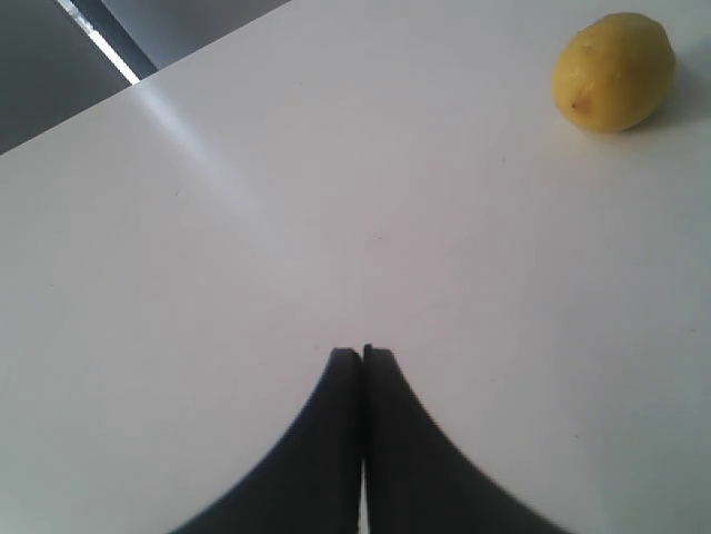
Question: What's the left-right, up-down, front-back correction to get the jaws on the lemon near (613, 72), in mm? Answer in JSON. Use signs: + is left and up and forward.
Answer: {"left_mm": -124, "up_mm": 55, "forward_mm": 178}

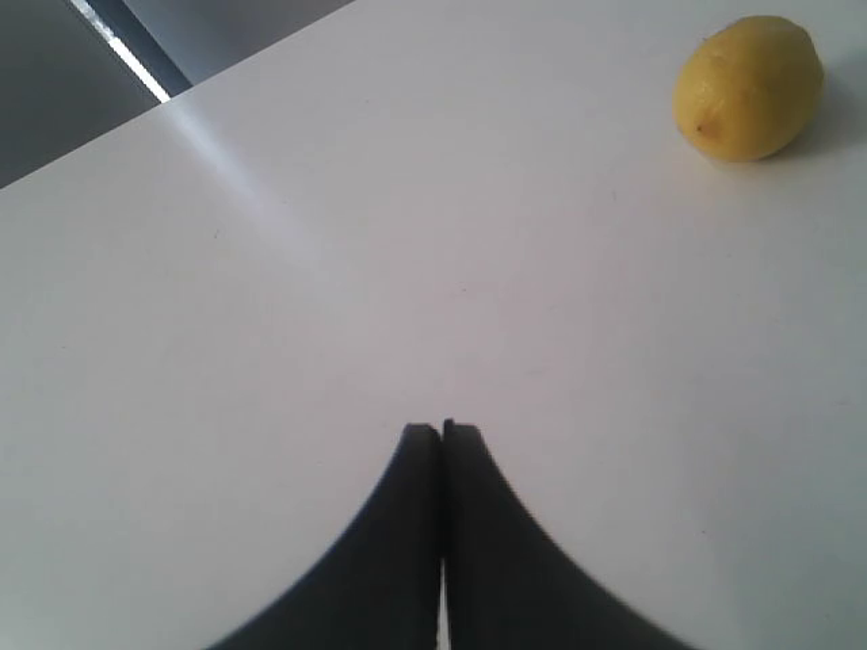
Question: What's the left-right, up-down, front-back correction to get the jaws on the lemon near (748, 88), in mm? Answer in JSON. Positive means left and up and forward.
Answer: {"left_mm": -124, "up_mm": 55, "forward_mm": 178}

